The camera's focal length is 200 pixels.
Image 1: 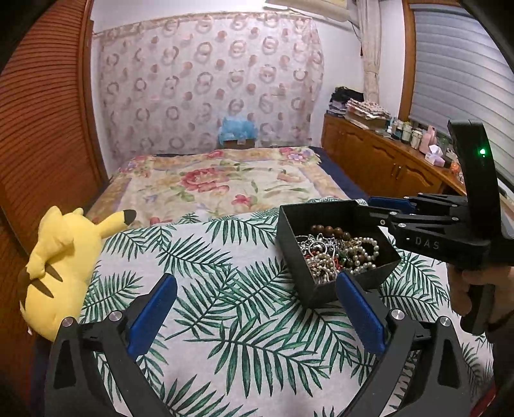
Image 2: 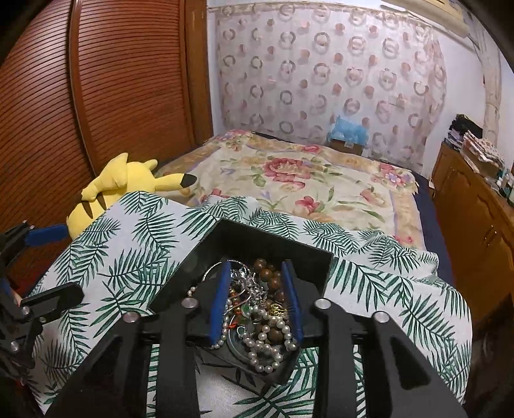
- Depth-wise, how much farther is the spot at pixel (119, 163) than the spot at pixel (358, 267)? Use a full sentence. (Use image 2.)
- Seen from the camera, the spot at pixel (119, 163) lies further off than the spot at pixel (358, 267) by about 0.324 meters.
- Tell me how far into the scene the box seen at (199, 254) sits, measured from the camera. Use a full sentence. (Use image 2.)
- Seen from the camera, the box seen at (199, 254) lies at a depth of 0.198 meters.
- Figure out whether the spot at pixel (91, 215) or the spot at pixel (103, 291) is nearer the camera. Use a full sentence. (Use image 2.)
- Measured from the camera, the closer of the spot at pixel (103, 291) and the spot at pixel (91, 215) is the spot at pixel (103, 291).
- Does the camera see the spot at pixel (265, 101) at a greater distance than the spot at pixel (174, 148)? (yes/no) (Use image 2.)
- yes
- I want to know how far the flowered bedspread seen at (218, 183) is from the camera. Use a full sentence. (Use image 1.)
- The range from the camera to the flowered bedspread seen at (218, 183) is 1.004 meters.
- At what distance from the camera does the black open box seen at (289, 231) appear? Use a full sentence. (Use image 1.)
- From the look of it, the black open box seen at (289, 231) is 0.236 meters from the camera.
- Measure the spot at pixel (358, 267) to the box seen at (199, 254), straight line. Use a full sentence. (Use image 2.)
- The straight-line distance between the spot at pixel (358, 267) and the box seen at (199, 254) is 0.195 meters.
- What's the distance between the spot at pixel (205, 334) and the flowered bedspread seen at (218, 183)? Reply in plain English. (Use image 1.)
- Straight-line distance, the spot at pixel (205, 334) to the flowered bedspread seen at (218, 183): 0.890 meters.
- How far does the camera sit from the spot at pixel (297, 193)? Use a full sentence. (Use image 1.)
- Relative to the camera, the spot at pixel (297, 193) sits at a depth of 0.944 meters.
